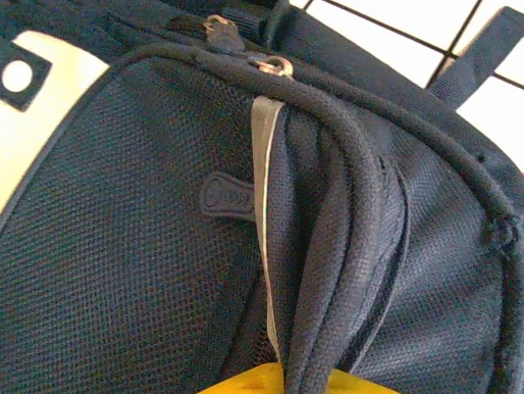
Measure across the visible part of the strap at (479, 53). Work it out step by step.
Physical size ~ 2.3 cm
Endpoints: (470, 45), (496, 68)
Size in the image = sqrt((496 - 470)**2 + (68 - 45)**2) = 35 px
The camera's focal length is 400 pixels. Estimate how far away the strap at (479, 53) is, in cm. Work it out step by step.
Distance from the camera = focal length * physical size / size in the image = 400 * 2.3 / 35 = 26.3 cm
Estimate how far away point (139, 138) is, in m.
0.155
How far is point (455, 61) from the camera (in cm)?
25.6
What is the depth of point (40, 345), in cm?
14.3
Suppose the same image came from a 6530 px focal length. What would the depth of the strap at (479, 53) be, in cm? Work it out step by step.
Distance from the camera = focal length * physical size / size in the image = 6530 * 2.3 / 35 = 429.1 cm
